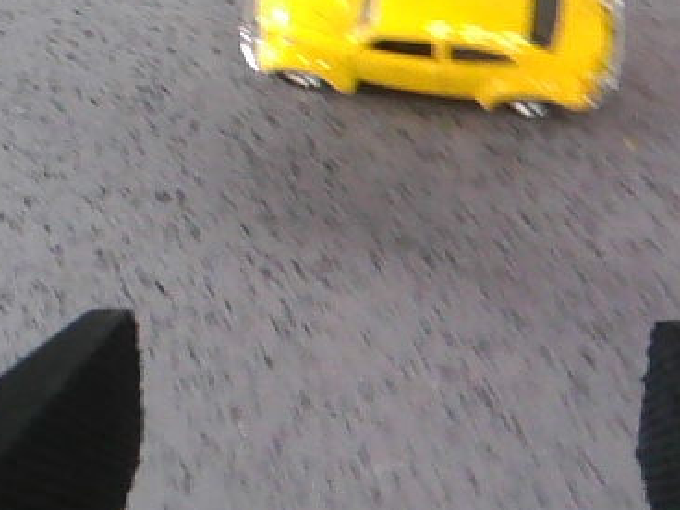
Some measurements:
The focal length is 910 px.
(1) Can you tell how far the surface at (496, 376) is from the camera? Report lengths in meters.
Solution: 0.257 m
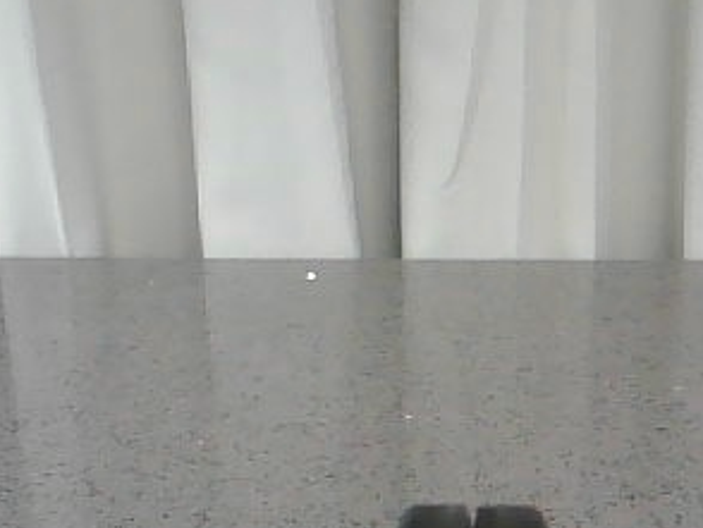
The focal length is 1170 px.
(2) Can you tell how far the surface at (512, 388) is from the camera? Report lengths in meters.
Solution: 0.562 m
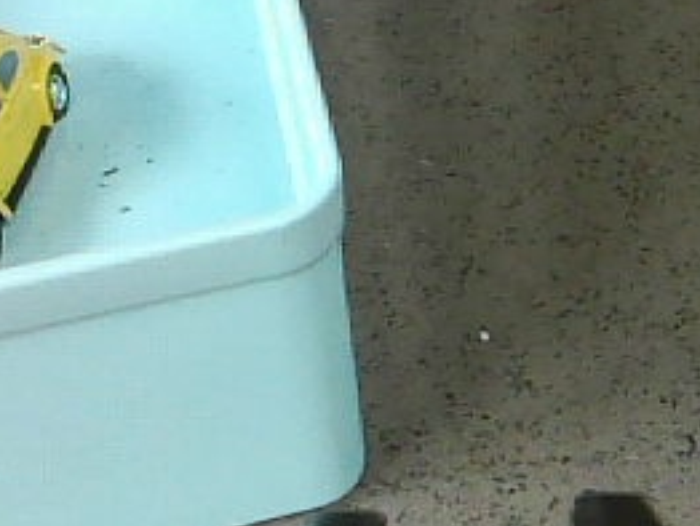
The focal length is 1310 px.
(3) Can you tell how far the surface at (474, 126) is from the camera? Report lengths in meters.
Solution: 0.413 m
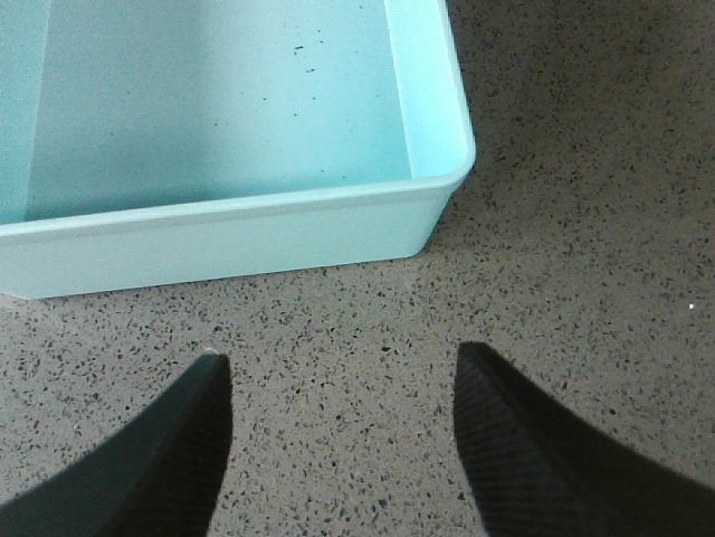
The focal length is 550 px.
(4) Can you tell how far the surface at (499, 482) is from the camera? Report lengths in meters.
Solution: 0.092 m
